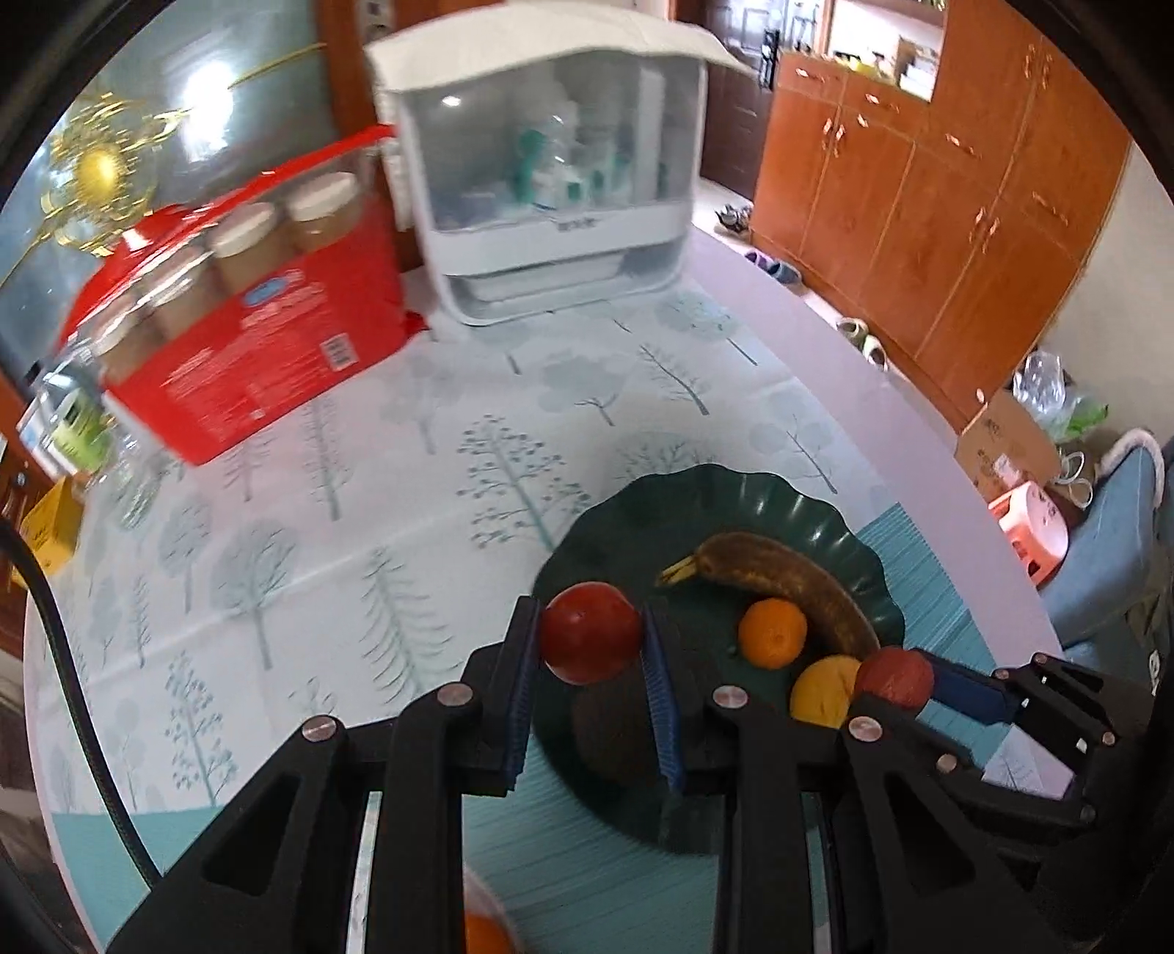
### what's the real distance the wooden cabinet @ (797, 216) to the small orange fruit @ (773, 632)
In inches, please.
79.5 in

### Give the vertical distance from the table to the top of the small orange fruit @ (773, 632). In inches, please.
1.7 in

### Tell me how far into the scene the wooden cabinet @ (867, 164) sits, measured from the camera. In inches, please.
42.1 in

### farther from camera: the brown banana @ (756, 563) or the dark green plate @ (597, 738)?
the brown banana

